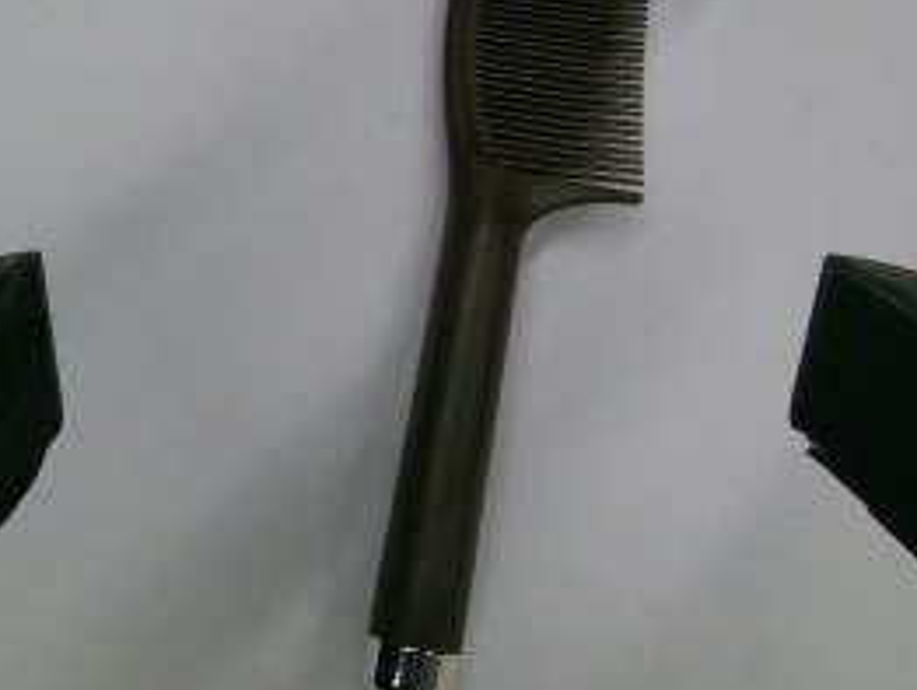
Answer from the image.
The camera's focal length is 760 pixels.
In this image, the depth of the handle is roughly 14.6 cm.
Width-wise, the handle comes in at 1.7 cm.
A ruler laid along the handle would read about 9.5 cm.
